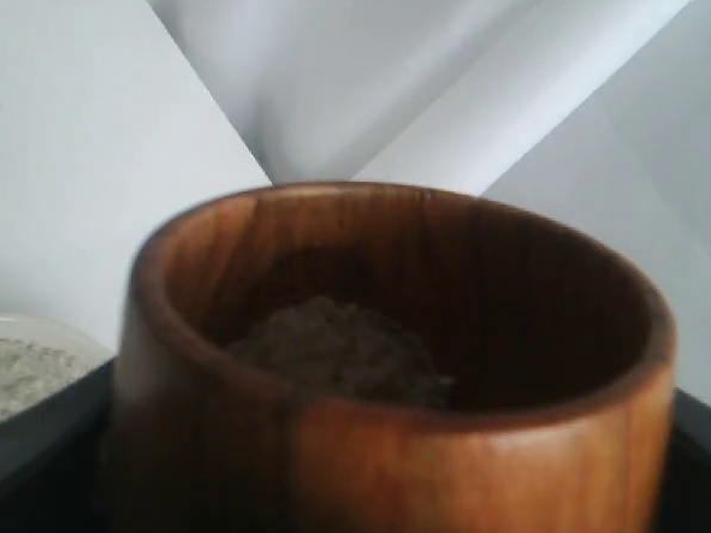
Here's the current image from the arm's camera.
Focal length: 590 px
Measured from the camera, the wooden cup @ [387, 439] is 5.6 cm away.
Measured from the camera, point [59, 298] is 33.8 cm away.
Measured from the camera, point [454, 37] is 37.9 cm away.
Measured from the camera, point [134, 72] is 48.6 cm away.
